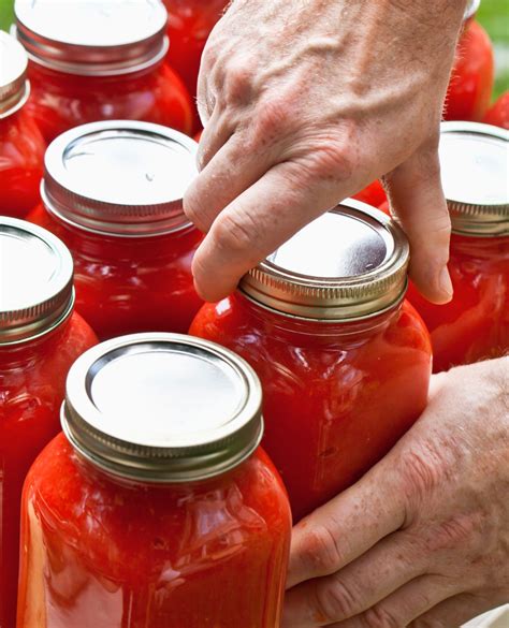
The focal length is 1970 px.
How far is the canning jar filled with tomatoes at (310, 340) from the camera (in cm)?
73.3
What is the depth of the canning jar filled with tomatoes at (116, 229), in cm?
79.3
